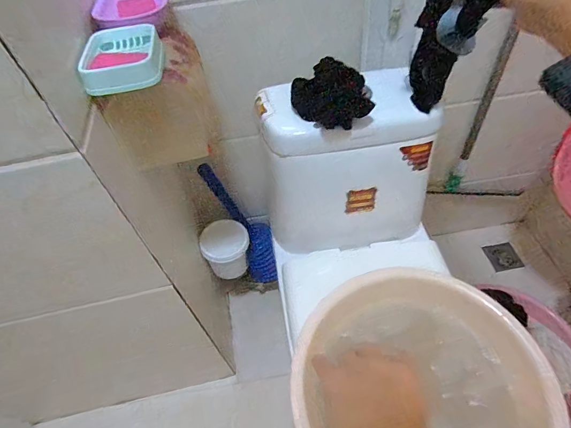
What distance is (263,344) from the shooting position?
1185 millimetres

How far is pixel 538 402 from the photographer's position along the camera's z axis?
477 mm

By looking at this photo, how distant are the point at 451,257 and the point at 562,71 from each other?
106.9cm

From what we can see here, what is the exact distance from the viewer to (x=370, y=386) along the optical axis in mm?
540

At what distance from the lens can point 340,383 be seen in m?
0.53

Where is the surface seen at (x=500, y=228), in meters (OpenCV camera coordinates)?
(0.768, 0.052, 1.255)

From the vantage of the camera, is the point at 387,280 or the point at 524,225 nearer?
the point at 387,280

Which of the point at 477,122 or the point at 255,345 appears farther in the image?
the point at 255,345

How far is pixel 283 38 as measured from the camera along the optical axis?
28.71 inches

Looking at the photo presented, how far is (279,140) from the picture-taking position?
24.13 inches

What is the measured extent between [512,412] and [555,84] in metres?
0.43

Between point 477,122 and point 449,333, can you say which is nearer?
point 449,333

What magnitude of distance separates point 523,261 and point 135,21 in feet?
4.45

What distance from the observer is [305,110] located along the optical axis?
2.000 ft

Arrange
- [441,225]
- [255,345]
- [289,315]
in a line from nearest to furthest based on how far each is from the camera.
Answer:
[289,315], [255,345], [441,225]

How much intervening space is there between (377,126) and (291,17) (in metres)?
0.30

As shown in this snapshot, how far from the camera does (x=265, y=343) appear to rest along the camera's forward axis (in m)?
1.19

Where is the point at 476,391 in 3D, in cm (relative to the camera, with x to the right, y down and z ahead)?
(28.0, 26.0, 51.5)

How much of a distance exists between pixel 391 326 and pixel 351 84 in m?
0.41

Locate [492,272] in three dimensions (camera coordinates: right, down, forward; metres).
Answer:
(0.720, 0.204, 1.226)

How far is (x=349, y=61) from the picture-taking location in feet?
2.38

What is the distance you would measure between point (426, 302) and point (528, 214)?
90.4 centimetres

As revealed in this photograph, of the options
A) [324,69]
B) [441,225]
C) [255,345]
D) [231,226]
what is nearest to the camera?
[324,69]
